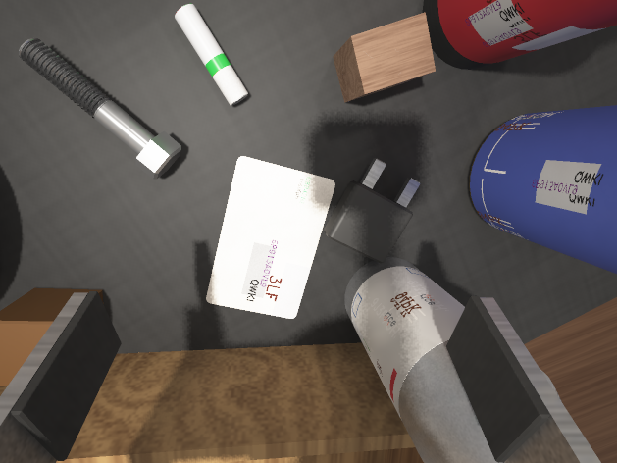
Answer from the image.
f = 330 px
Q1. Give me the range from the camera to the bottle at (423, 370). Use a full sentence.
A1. The z-distance from the camera to the bottle at (423, 370) is 11.7 centimeters.

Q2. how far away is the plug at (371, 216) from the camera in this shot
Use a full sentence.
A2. From where the picture was taken, the plug at (371, 216) is about 17.4 centimeters away.

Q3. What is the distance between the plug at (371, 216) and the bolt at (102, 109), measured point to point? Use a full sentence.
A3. The actual distance between the plug at (371, 216) and the bolt at (102, 109) is close to 13.6 centimeters.

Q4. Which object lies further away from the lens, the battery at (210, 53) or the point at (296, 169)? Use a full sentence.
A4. Of the battery at (210, 53) and the point at (296, 169), the more distant from the viewpoint is the point at (296, 169).

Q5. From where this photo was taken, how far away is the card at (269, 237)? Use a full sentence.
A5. Measured from the camera, the card at (269, 237) is 18.3 centimeters away.

